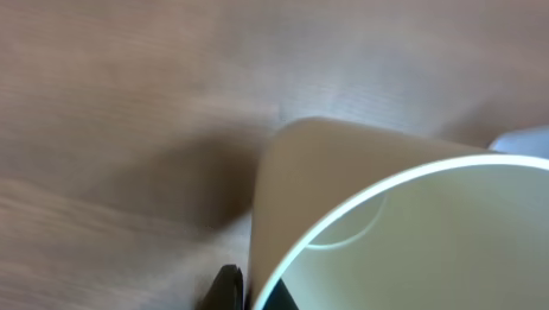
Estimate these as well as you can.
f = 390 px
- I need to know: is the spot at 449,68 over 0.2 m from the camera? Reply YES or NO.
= YES
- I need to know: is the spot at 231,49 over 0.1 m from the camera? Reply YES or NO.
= YES
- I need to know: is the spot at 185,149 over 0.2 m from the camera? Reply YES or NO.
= YES
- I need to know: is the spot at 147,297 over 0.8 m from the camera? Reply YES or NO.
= NO
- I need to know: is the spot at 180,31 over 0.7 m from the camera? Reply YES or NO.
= NO
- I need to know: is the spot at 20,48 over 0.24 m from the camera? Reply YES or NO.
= YES
